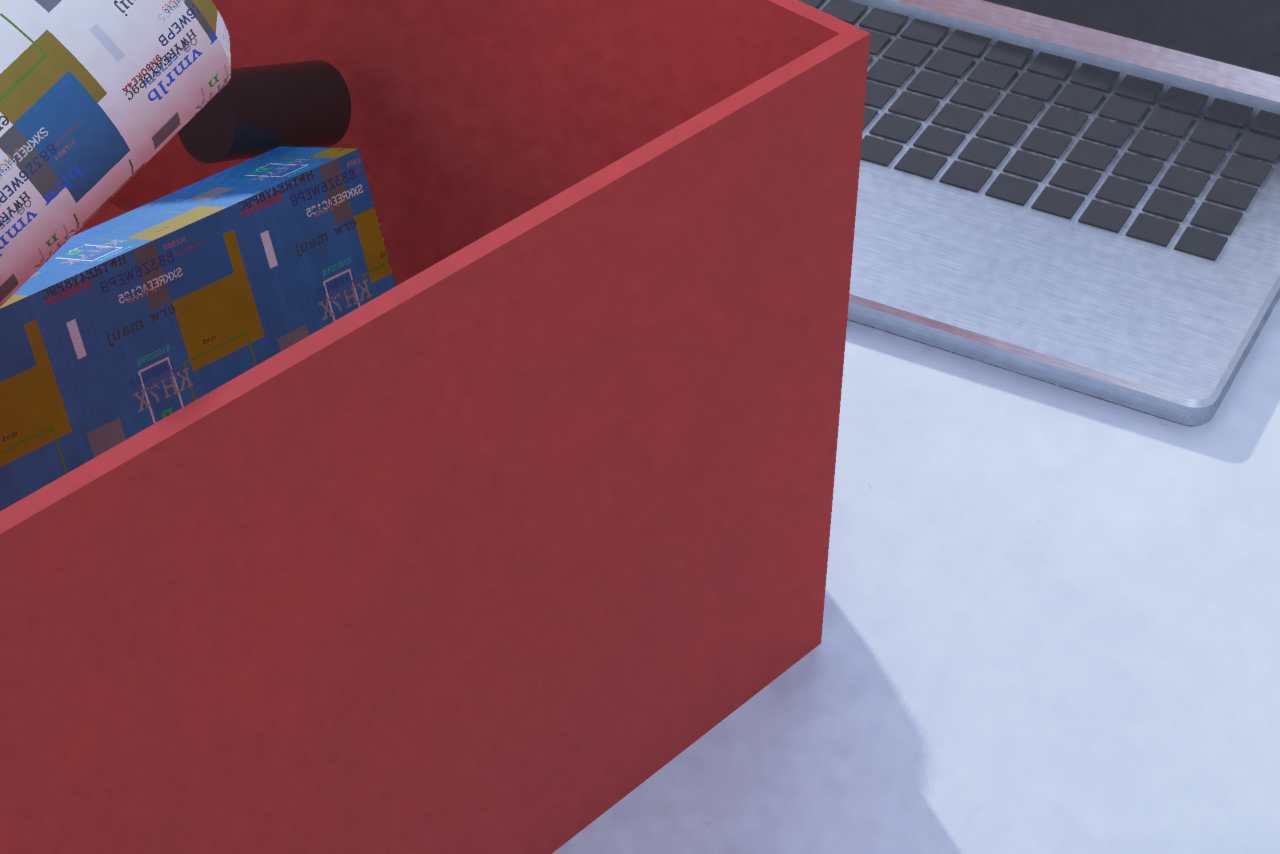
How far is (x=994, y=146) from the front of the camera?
3.261 ft

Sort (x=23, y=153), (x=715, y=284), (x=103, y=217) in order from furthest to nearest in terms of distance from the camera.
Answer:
(x=103, y=217) → (x=715, y=284) → (x=23, y=153)

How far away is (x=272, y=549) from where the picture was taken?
56.4 cm

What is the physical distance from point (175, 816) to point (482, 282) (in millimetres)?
143

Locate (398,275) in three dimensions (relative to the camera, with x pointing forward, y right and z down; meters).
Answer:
(0.854, -0.082, -0.052)

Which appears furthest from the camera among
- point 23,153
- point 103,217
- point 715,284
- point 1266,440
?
point 103,217

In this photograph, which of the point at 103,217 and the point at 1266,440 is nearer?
the point at 1266,440

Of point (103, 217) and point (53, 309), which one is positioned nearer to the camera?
point (53, 309)

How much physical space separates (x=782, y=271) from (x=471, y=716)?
145 mm

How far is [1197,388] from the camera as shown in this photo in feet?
2.875

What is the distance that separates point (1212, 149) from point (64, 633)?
1.982ft

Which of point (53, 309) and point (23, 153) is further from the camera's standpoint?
point (53, 309)

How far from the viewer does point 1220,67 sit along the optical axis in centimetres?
103.3

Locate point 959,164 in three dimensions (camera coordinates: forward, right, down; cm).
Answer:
(98.4, 12.5, -10.3)

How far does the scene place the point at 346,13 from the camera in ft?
2.638

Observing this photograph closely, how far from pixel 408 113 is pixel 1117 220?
0.975ft

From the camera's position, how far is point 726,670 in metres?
0.753

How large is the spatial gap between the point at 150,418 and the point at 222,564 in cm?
16.0

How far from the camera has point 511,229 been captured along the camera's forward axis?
58.2 cm

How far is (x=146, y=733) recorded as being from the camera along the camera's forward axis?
560 mm

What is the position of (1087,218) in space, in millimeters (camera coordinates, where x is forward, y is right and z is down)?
(956, 170, -79)

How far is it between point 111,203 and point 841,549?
1.093 feet

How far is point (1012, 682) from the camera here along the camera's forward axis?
77.9 cm
